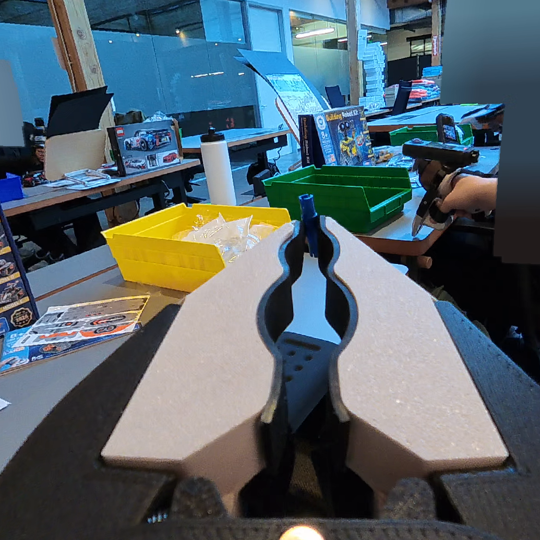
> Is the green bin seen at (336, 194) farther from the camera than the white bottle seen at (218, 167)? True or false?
False.
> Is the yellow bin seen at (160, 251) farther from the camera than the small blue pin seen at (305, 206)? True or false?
True.
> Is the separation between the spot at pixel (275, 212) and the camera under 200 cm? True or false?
True.
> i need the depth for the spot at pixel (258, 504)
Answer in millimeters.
362
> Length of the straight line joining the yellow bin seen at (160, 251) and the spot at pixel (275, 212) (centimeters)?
22.6
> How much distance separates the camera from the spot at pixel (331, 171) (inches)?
43.3
